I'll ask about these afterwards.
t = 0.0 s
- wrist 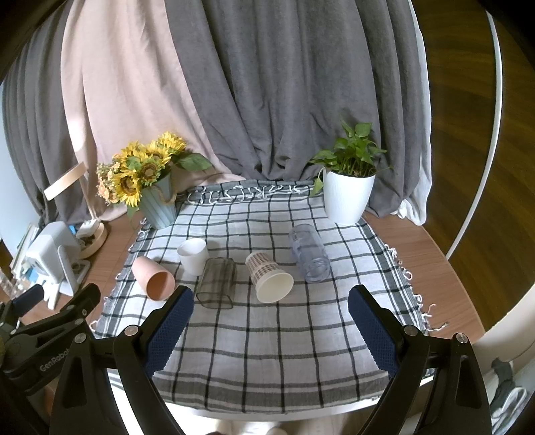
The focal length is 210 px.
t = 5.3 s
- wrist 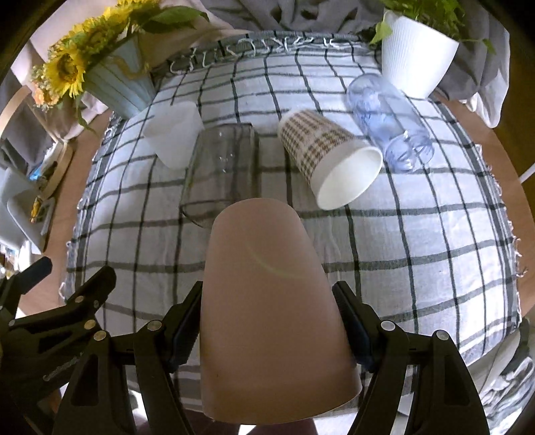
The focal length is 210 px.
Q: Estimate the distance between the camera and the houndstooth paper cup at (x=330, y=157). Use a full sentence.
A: The z-distance from the camera to the houndstooth paper cup at (x=330, y=157) is 141 mm.
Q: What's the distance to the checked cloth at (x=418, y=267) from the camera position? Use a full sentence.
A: From the lens, the checked cloth at (x=418, y=267) is about 163 mm away.
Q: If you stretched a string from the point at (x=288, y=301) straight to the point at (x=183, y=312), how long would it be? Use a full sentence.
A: Taking depth into account, the point at (x=288, y=301) and the point at (x=183, y=312) are 47 mm apart.
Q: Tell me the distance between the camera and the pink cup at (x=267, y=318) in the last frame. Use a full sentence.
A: Looking through the camera, the pink cup at (x=267, y=318) in the last frame is about 74 mm away.
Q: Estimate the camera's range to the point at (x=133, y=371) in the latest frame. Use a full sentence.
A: The camera is separated from the point at (x=133, y=371) in the latest frame by 155 mm.
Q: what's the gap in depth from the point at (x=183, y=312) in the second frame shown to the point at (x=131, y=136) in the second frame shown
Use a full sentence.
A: Subtracting the depth of the point at (x=183, y=312) in the second frame shown from that of the point at (x=131, y=136) in the second frame shown gives 198 mm.
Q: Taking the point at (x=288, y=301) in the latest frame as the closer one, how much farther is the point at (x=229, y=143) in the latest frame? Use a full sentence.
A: The difference in camera distance, the point at (x=229, y=143) in the latest frame minus the point at (x=288, y=301) in the latest frame, is 89 mm.
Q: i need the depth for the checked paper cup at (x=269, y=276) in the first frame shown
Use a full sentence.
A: Relative to the camera, the checked paper cup at (x=269, y=276) in the first frame shown sits at a depth of 345 mm.
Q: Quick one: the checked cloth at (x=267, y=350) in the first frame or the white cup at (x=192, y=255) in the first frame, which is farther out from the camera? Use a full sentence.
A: Of the white cup at (x=192, y=255) in the first frame and the checked cloth at (x=267, y=350) in the first frame, the more distant from the viewpoint is the white cup.
